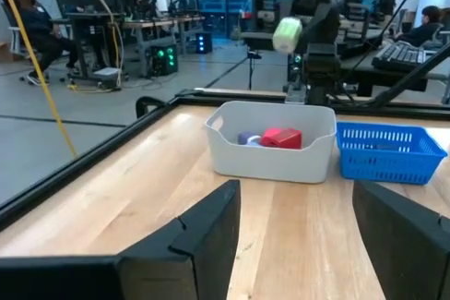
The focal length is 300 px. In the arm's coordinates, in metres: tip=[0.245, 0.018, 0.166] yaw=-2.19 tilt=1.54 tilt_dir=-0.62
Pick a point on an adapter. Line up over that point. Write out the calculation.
Adapter: at (287, 35)
Spot straight below the gripper: below the image
Offset right in the image ≈ 0.014 m
Offset up in the image ≈ 0.330 m
Image right, in the arm's axes = (cos(yaw), sin(yaw)) = (cos(-2.19), sin(-2.19)) = (-0.580, -0.814)
Image up, in the arm's axes = (-sin(yaw), cos(yaw)) = (0.814, -0.580)
Move = offset right × image right + offset up × image up = 0.014 × (-0.580, -0.814) + 0.330 × (0.814, -0.580) = (0.260, -0.203) m
Target = tip + move = (0.245, 0.018) + (0.260, -0.203) = (0.505, -0.185) m
Length of the move = √(0.260² + (-0.203)²) = 0.330 m
Lined up to begin with (within 0.02 m)? 0.330 ≥ 0.02, so no
